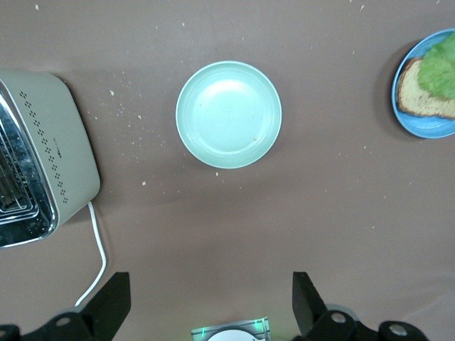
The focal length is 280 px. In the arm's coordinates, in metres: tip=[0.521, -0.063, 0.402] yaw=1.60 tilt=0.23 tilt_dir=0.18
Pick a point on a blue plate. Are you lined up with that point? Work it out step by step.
Blue plate: pixel (228, 113)
Spot straight below the gripper: (217, 142)
Offset right in the image ≈ 0.024 m
Offset up in the image ≈ 0.056 m
Image right, in the arm's axes = (cos(yaw), sin(yaw)) = (cos(1.60), sin(1.60)) = (-0.029, 1.000)
Image up, in the arm's axes = (-sin(yaw), cos(yaw)) = (-1.000, -0.029)
Move = offset right × image right + offset up × image up = 0.024 × (-0.029, 1.000) + 0.056 × (-1.000, -0.029) = (-0.057, 0.022) m
Goal = tip + move = (0.521, -0.063) + (-0.057, 0.022) = (0.464, -0.041) m
Distance to move = √((-0.057)² + 0.022²) = 0.061 m
Lined up (within 0.02 m)? 0.061 ≥ 0.02, so no
